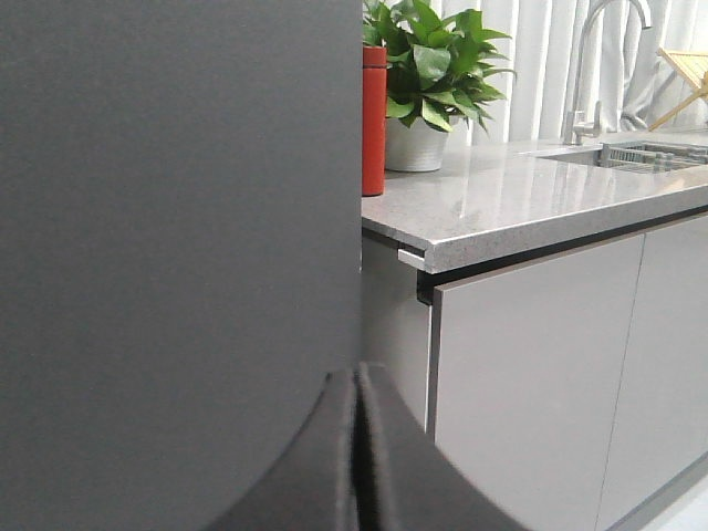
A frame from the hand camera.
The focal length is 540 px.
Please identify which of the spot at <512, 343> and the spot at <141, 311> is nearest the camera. spot at <141, 311>
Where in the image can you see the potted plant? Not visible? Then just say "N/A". <425, 65>
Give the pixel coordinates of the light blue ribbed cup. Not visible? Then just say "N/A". N/A
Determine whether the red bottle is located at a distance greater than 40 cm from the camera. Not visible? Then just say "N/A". Yes.
